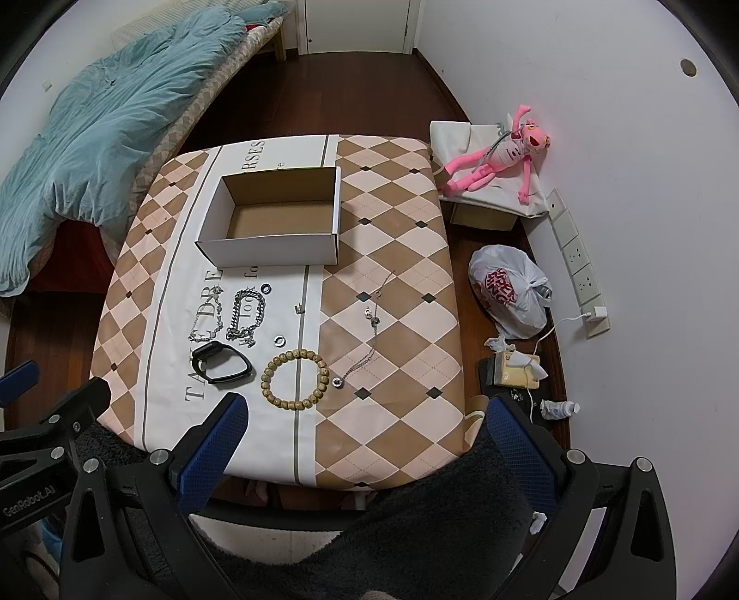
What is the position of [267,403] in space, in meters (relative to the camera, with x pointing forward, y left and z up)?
(0.311, 0.117, -0.106)

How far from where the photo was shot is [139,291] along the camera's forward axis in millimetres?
349

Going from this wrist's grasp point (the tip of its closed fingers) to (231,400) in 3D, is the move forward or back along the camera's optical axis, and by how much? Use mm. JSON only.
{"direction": "back", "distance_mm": 32}

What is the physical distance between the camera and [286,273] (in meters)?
0.370

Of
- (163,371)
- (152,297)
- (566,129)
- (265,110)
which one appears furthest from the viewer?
(265,110)

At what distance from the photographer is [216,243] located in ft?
1.014

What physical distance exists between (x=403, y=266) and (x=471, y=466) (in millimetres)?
272

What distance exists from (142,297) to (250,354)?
8.77 inches

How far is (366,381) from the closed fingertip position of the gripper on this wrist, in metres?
0.202

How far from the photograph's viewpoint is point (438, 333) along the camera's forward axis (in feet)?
1.143

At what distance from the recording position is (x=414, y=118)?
4.013 ft

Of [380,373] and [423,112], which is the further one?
[423,112]

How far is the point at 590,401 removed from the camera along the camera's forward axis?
0.574 metres

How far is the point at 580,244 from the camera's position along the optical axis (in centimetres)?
60.0

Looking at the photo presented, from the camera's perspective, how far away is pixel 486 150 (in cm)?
78.5

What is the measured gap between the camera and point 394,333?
348 mm

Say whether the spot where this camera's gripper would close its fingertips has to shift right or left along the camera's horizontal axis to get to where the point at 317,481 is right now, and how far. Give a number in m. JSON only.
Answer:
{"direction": "left", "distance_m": 0.058}

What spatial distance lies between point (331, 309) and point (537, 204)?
2.546ft

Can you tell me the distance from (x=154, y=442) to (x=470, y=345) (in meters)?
0.809

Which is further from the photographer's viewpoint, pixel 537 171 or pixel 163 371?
pixel 537 171

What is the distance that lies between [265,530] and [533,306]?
0.798 metres

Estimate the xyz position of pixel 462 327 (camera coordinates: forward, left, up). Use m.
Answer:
(0.830, -0.289, -0.039)

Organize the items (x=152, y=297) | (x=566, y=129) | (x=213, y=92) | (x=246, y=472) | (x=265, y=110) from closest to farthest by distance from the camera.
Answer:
(x=246, y=472)
(x=152, y=297)
(x=566, y=129)
(x=213, y=92)
(x=265, y=110)

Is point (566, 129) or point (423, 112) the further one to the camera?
point (423, 112)

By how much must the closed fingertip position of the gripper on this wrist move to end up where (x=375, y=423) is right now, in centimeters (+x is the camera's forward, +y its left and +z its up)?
(18.1, -0.9, -9.0)

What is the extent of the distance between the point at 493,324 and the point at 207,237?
803 mm

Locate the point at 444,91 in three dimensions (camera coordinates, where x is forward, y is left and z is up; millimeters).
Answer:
(1298, -476, 1360)
